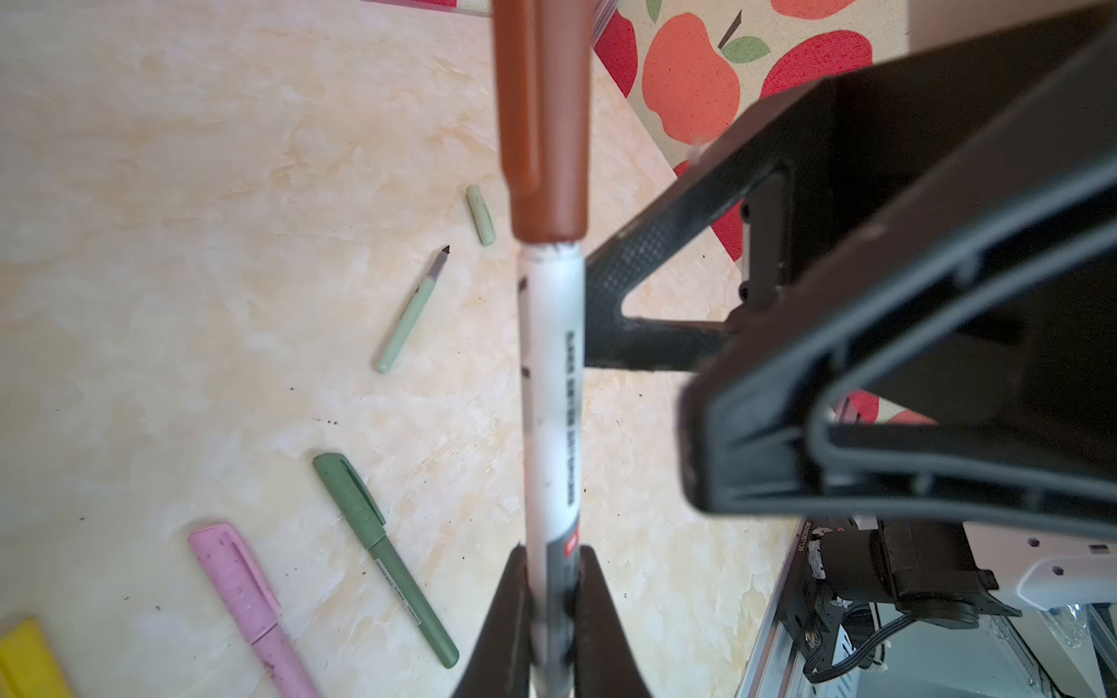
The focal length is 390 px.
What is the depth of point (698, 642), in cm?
32.4
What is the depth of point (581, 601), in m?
0.074
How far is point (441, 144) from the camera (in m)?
0.388
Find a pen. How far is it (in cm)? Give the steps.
Location: (343, 483)
Edges: (325, 454), (456, 662)
Size in the image = √((456 - 325)² + (662 - 454)²) = 246 px
Physical size ≈ 13.6 cm
Distance from the camera = focal length · physical size / size in the image = 390 · 13.6 / 246 = 21.6 cm
